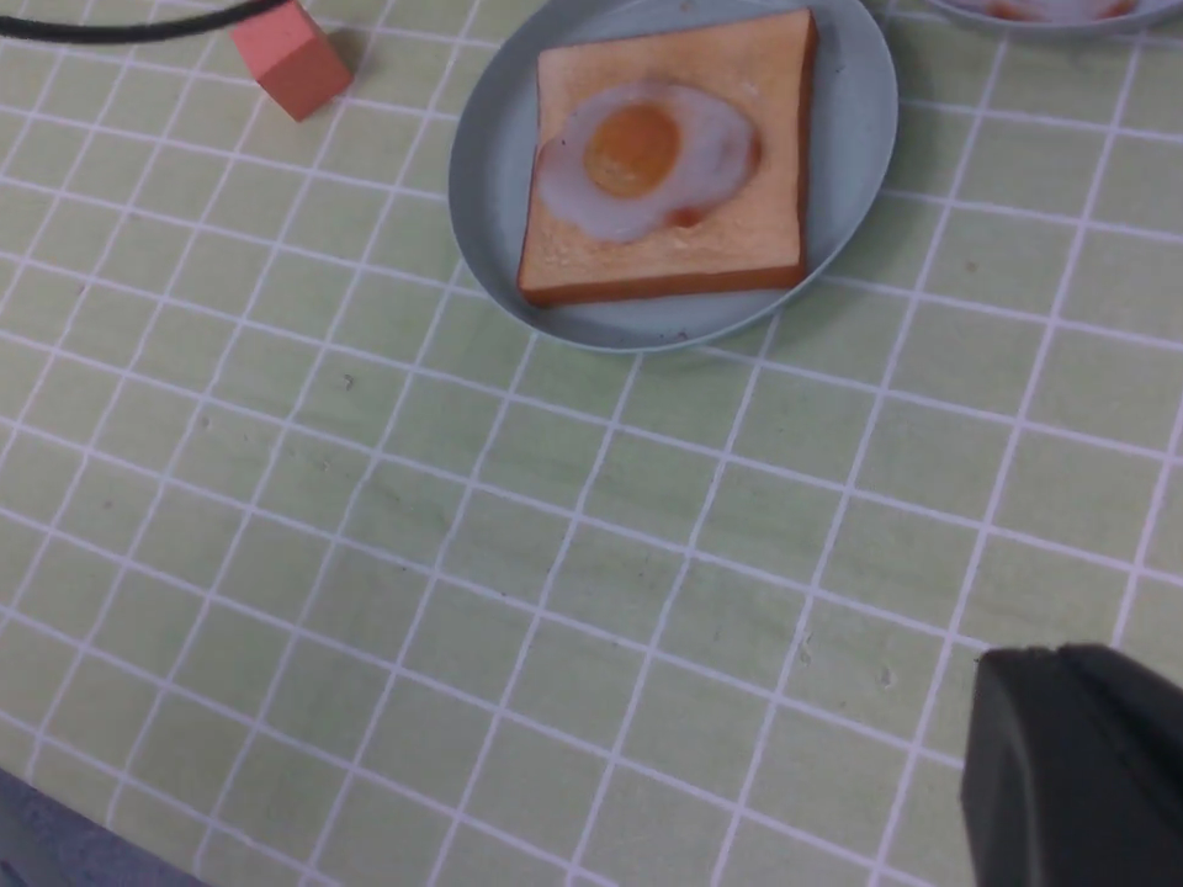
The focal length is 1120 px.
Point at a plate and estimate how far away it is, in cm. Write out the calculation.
Pixel: (653, 324)
Edge pixels: (450, 176), (884, 176)
Size in pixels = 884 − 450 = 434 px
True size ≈ 18.1 cm
Depth = focal length × true size ÷ size in pixels = 1120 × 18.1 ÷ 434 = 46.7 cm
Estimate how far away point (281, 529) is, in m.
0.47
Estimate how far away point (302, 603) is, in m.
0.46
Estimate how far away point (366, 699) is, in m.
0.43
